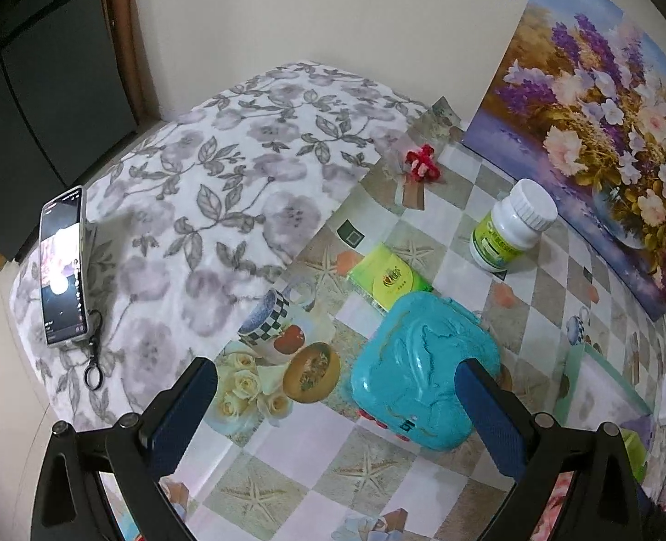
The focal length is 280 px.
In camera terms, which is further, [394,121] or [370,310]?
[394,121]

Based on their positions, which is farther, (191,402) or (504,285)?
(504,285)

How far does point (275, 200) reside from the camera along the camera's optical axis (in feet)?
0.95

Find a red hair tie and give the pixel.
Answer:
(423,164)

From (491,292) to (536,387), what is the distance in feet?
0.39

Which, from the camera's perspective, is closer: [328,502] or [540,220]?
[328,502]

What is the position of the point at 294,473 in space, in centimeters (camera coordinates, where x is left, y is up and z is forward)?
(3.0, -15.4, 17.3)

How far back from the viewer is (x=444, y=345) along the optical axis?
0.14 meters

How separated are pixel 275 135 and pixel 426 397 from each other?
0.35m

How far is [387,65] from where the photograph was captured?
0.43 meters

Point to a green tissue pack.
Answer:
[388,281]

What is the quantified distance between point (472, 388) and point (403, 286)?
5.66 inches

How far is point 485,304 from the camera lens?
260mm

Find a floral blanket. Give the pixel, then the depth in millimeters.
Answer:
(225, 171), 303 millimeters

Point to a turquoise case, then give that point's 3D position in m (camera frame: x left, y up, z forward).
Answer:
[423,369], at (-0.047, -0.051, 0.136)

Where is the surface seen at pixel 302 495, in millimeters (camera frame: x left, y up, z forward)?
(24, -172, 165)

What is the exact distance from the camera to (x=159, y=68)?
74.2cm

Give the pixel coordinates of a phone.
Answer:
(64, 267)

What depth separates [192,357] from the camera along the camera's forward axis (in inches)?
8.09

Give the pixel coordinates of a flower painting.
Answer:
[611, 148]

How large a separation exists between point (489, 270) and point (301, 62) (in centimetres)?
54.0

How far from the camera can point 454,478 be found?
0.18 meters

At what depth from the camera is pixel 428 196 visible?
31.8 centimetres
